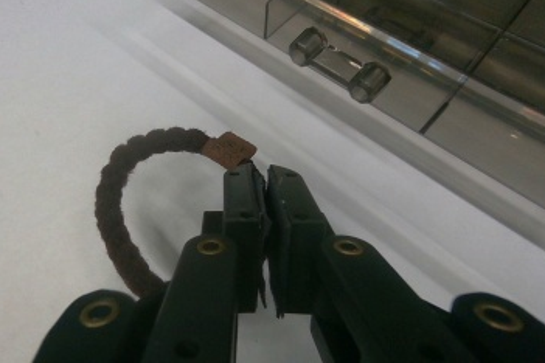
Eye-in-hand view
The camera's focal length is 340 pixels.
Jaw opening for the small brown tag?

12mm

